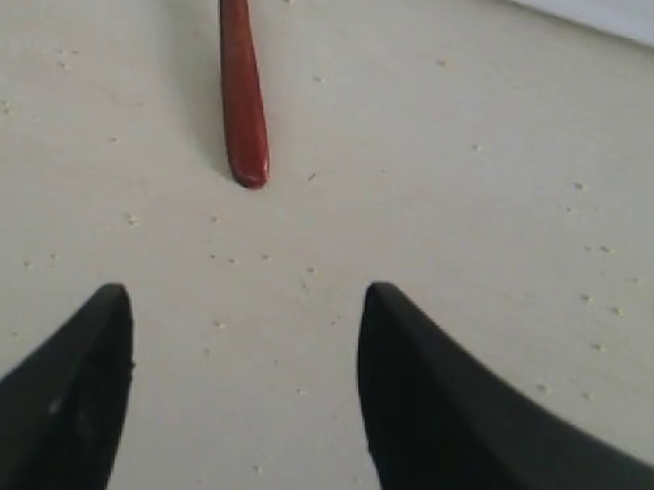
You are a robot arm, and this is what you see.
> Are my fingertips within 20 centimetres of the wooden spoon at pixel <245, 128>? (yes/no)
Yes
